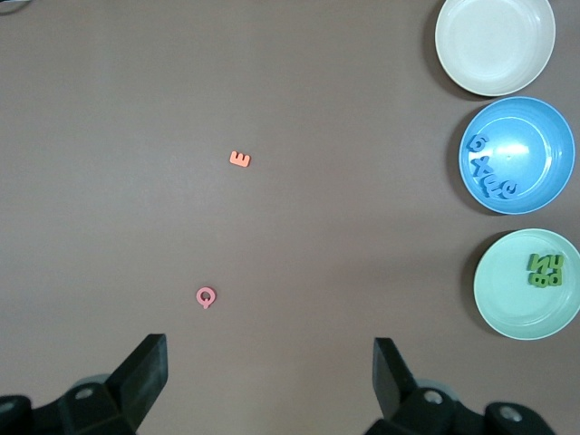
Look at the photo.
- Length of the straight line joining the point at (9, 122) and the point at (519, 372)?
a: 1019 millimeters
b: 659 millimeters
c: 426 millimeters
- a
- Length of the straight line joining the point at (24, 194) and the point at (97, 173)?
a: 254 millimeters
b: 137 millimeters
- b
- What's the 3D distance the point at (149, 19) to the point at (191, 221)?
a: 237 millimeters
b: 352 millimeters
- b
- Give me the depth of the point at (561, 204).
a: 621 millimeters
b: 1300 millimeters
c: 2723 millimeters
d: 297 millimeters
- a
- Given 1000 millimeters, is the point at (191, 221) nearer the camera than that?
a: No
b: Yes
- b
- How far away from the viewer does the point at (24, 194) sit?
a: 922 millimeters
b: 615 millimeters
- b
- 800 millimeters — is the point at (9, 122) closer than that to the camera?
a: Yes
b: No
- a
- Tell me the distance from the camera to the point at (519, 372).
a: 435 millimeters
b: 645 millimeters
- b
